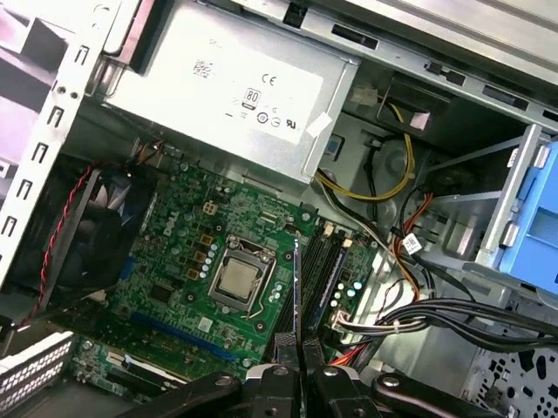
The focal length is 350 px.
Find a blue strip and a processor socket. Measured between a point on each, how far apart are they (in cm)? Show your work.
Blue strip: pixel (138, 317), depth: about 33.7 cm
Processor socket: pixel (247, 265), depth: about 33.8 cm
Difference in the image plane: about 11.8 cm
Depth difference = 33.8 - 33.7 = 0.1 cm
Straight-line distance = sqrt(difference in the image plane^2 + depth difference^2) = sqrt(11.8^2 + 0.1^2) = 11.8 cm
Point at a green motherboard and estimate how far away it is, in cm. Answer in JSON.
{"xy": [196, 306], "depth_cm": 34.4}
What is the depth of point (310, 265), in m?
0.34
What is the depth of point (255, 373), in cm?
11.8
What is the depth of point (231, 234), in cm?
34.4
